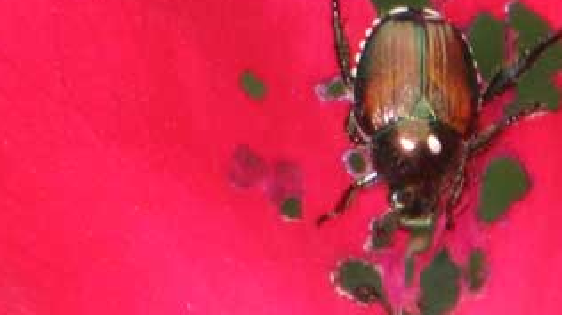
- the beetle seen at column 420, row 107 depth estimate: 160 mm
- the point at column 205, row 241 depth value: 158 mm
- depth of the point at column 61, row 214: 153 mm
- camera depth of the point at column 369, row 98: 158 mm
